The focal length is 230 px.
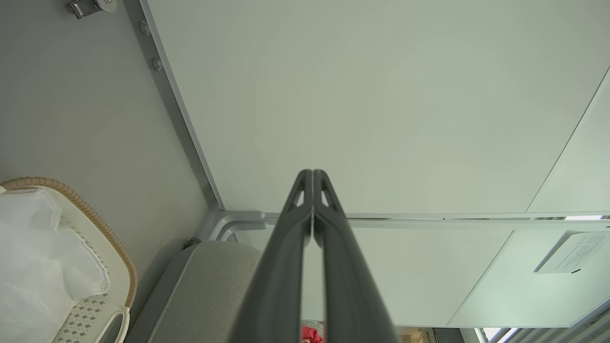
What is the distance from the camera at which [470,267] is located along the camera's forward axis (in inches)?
39.73

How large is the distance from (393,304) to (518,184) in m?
0.89

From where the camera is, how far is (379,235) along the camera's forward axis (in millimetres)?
933

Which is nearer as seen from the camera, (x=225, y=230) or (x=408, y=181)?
(x=408, y=181)

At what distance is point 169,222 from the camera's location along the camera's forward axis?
723 millimetres

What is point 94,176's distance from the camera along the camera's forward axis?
1.590 feet

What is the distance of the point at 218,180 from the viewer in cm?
84.0

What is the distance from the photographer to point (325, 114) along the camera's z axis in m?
0.66

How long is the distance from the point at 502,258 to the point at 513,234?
16.4 cm

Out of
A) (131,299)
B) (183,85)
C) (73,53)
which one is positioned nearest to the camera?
(131,299)

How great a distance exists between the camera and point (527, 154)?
668 mm

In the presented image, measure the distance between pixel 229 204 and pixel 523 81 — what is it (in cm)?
98.1

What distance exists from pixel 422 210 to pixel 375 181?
0.23m

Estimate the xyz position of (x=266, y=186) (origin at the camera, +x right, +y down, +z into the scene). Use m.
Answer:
(-0.146, 0.085, 0.841)

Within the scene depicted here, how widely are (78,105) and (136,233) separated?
336mm

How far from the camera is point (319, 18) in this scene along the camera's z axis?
20.58 inches

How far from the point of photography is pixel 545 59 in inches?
20.28

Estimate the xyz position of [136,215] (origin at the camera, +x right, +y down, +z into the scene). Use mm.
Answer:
(-448, 139, 596)

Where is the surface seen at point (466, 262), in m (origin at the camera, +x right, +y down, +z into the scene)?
(0.693, 0.432, 0.987)

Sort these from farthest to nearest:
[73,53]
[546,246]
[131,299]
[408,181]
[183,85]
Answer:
[546,246], [408,181], [183,85], [73,53], [131,299]

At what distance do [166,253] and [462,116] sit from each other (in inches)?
37.23

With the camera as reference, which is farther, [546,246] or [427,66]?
[546,246]

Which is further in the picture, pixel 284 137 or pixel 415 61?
pixel 284 137
